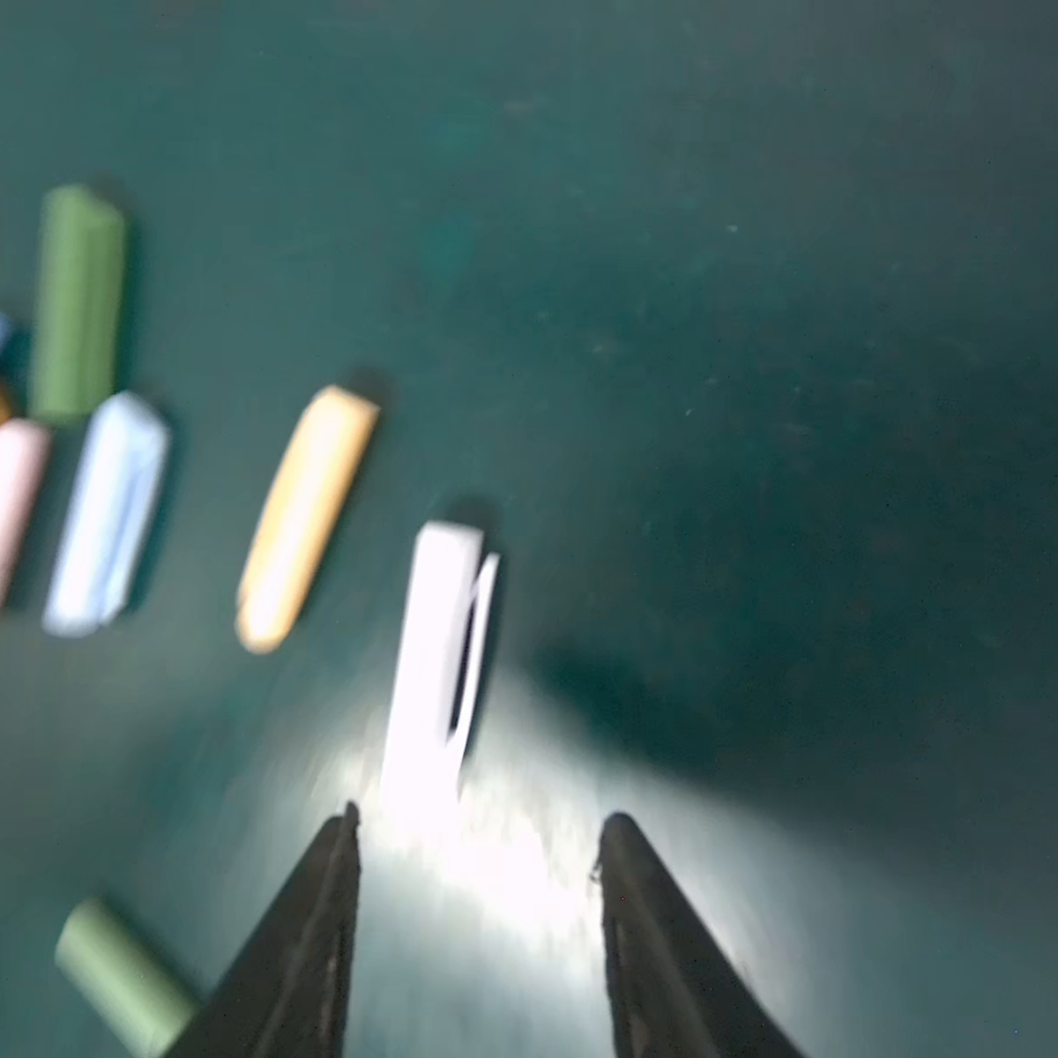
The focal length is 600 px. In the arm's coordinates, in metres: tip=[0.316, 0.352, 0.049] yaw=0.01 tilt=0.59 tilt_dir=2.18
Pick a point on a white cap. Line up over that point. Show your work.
White cap: pixel (440, 659)
Going straight down, the gripper lands at: (536, 756)
Error right in the picture ≈ -0.018 m
Error up in the picture ≈ 0.021 m
Picture right, in the arm's axes = (cos(yaw), sin(yaw)) = (cos(0.01), sin(0.01)) = (1.000, 0.010)
Picture up, in the arm's axes = (-sin(yaw), cos(yaw)) = (-0.010, 1.000)
Move = error right × picture right + error up × picture up = -0.018 × (1.000, 0.010) + 0.021 × (-0.010, 1.000) = (-0.018, 0.021) m
Target = tip + move = (0.316, 0.352) + (-0.018, 0.021) = (0.298, 0.373) m
Length of the move = √((-0.018)² + 0.021²) = 0.028 m
Lined up before moving (within 0.02 m)? 0.028 ≥ 0.02, so no
